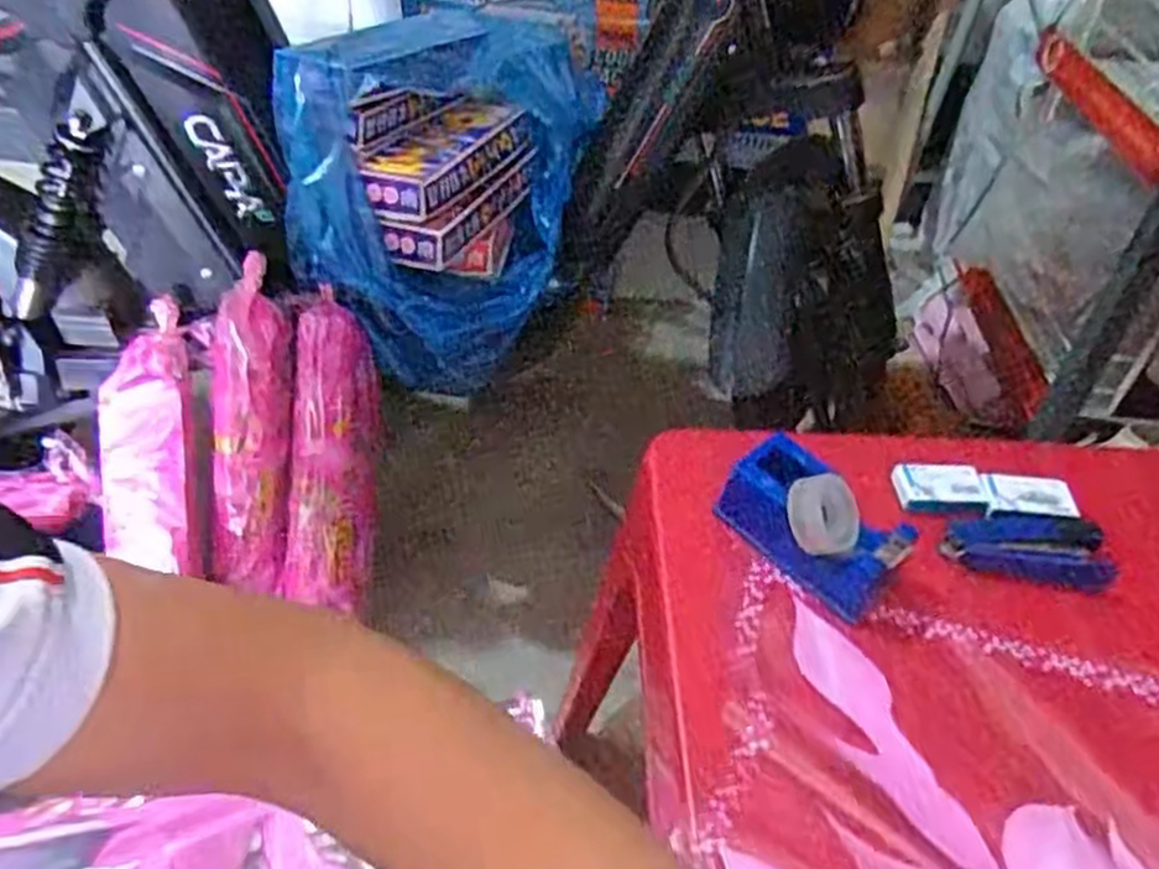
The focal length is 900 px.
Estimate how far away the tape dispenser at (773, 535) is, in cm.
53.2
